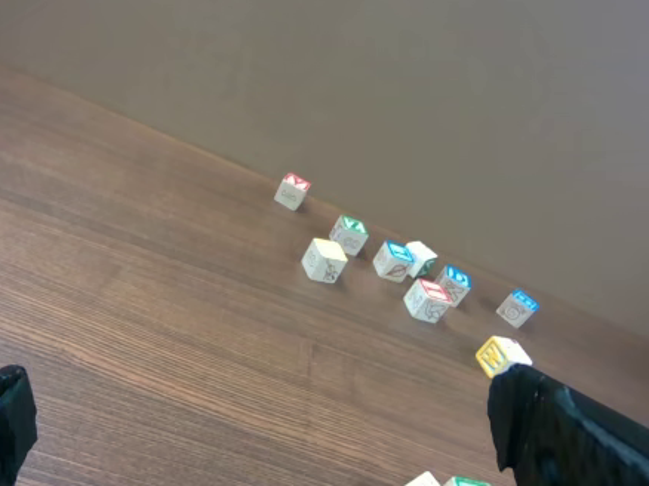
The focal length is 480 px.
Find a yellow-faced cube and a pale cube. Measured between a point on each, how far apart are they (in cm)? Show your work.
Yellow-faced cube: pixel (501, 353), depth ~ 44.6 cm
Pale cube: pixel (323, 258), depth ~ 45.9 cm
Offset in the image plane ~ 18.7 cm
Depth offset = 45.9 - 44.6 = 1.3 cm
Straight-line distance = sqrt(offset in the image plane**2 + depth offset**2) = sqrt(18.7**2 + 1.3**2) = 18.7 cm
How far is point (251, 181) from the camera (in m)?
0.600
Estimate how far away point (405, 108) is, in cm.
58.1
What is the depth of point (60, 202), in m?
0.410
